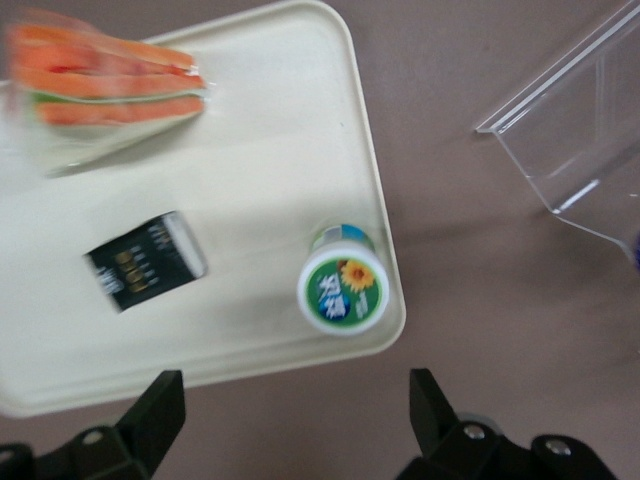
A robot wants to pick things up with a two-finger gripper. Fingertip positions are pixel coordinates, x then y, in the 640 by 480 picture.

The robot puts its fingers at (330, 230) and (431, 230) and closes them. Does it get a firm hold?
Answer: No

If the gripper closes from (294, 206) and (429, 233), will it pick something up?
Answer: No

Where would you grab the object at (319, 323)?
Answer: [[287, 276], [400, 274]]

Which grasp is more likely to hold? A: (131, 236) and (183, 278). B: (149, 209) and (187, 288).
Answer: B

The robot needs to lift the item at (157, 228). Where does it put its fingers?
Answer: [[129, 215], [175, 298]]

